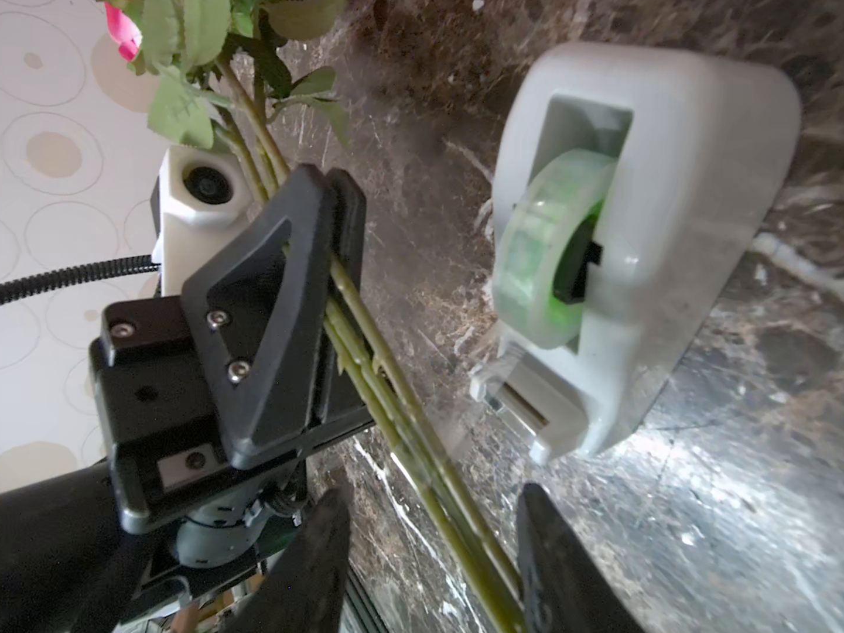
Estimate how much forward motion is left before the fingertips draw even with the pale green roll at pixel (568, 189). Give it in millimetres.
31 mm.
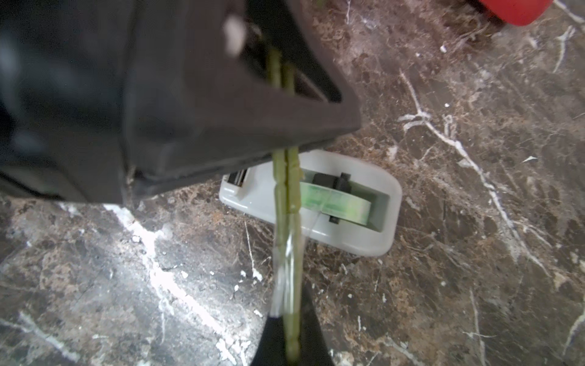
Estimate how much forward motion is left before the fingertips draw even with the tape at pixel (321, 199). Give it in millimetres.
35 mm.
